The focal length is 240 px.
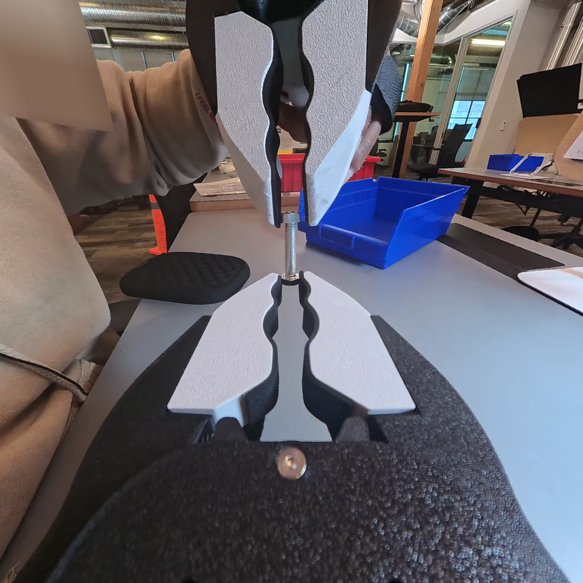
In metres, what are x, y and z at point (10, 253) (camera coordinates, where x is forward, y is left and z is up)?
(0.168, 0.193, 0.026)

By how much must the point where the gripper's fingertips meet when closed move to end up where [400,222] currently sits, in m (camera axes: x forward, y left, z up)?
(0.209, -0.157, 0.091)

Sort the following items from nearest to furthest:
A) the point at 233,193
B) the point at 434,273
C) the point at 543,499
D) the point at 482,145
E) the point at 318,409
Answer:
the point at 318,409, the point at 543,499, the point at 434,273, the point at 233,193, the point at 482,145

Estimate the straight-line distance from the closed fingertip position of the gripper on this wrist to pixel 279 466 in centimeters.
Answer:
10.4

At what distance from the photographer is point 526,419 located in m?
0.192

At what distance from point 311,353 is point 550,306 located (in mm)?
412

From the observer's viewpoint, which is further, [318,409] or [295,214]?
[295,214]

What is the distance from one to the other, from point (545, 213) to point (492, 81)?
2.425 metres

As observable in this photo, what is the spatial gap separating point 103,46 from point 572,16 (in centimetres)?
760.1

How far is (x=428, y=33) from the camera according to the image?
134.51 inches

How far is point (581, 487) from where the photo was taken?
155 millimetres

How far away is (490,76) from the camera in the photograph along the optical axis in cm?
424.8

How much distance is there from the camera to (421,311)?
0.313 m

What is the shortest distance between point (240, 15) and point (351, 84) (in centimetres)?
5.9

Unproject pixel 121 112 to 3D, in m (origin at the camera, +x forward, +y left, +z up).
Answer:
(0.229, 0.160, 0.167)

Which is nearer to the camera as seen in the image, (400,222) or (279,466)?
(279,466)

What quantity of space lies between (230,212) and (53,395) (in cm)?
64.0

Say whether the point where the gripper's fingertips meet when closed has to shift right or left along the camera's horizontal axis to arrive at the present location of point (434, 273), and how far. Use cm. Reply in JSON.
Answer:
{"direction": "right", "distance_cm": 23.5}

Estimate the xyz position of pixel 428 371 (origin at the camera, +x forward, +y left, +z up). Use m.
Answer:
(0.073, -0.041, -0.024)

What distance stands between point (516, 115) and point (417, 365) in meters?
6.132

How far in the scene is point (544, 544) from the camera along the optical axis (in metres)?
0.133

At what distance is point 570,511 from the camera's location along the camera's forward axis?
14.5 cm

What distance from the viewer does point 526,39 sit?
11.579 feet

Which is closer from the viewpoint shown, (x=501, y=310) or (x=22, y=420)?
(x=22, y=420)

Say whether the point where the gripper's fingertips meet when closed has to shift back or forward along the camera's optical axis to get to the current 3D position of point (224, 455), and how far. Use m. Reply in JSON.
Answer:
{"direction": "back", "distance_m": 0.094}

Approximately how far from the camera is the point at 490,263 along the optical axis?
1.408 ft

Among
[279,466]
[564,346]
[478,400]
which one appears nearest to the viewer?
[279,466]
